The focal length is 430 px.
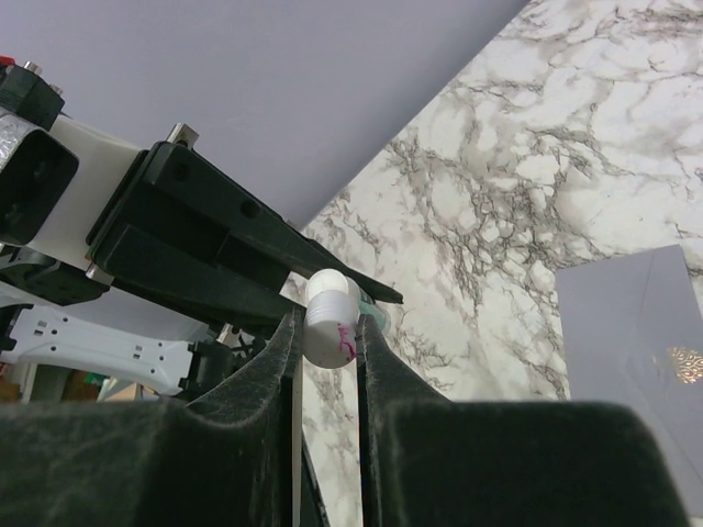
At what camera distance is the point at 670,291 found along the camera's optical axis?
381mm

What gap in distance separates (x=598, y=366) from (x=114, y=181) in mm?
408

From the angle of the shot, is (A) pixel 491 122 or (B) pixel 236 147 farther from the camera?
(B) pixel 236 147

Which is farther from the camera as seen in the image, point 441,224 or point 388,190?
point 388,190

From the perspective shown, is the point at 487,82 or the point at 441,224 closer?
the point at 441,224

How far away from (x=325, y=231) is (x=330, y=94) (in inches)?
8.91

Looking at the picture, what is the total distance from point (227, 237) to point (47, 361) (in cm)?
41.4

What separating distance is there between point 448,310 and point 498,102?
31.9 centimetres

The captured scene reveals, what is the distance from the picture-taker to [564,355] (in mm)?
416

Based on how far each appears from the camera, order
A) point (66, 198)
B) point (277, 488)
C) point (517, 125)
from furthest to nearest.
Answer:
point (517, 125) > point (66, 198) > point (277, 488)

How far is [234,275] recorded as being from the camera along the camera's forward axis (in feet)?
0.63

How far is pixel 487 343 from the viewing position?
0.47 meters

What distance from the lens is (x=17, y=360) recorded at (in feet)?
1.48

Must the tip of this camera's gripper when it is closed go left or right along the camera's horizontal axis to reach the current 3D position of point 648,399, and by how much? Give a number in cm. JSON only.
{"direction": "right", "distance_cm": 25.2}

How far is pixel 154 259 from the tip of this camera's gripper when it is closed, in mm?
86

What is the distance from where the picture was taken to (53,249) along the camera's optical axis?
0.577 feet

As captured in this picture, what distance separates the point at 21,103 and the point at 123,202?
47 mm

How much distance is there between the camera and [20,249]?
0.28 m

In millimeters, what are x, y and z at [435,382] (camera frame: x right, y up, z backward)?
(92, -133, -494)

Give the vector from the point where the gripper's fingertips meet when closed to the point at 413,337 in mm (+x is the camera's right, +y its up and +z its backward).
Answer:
(79, -69, -390)

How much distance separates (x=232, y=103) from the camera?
26.32 inches

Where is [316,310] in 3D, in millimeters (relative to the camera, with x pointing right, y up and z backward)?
(-13, -15, -144)

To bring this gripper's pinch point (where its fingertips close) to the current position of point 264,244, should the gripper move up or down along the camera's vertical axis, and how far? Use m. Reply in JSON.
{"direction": "up", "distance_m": 0.030}

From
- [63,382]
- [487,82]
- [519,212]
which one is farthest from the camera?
[63,382]

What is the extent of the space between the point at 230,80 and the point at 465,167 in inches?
14.73

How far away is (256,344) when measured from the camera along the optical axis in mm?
713

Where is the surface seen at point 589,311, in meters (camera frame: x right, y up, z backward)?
(0.229, -0.044, -0.418)
